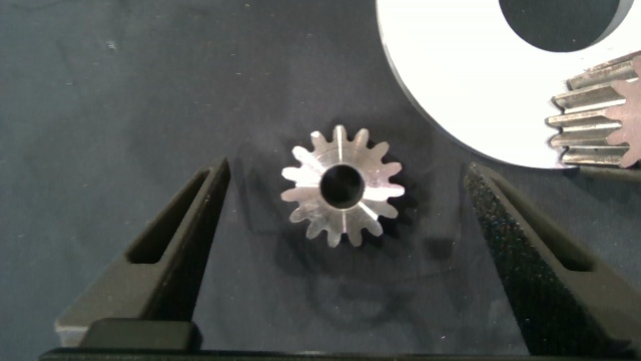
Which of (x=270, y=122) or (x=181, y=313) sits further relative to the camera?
(x=270, y=122)

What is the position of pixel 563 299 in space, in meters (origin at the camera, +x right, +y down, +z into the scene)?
(0.055, 0.027, 0.073)

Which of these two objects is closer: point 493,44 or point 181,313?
point 181,313

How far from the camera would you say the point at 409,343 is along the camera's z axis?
142mm

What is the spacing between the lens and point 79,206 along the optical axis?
14.0 cm

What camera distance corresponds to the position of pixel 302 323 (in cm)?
14.2

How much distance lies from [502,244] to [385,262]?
51 millimetres

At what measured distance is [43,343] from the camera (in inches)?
5.77

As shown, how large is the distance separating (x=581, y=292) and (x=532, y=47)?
0.095 m

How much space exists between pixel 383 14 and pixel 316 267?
0.344ft

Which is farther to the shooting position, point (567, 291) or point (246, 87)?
point (246, 87)

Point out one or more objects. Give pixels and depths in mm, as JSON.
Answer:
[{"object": "disc", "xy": [461, 81], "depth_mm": 125}, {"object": "mounted gear", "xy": [599, 114], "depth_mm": 103}]

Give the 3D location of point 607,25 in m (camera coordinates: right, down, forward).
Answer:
(0.113, -0.061, 0.127)

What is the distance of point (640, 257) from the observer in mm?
136

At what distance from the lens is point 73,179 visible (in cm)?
13.9

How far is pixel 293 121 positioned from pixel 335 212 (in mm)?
42

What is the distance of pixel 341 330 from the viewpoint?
14.2cm

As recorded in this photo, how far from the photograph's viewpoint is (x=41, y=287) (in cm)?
14.4
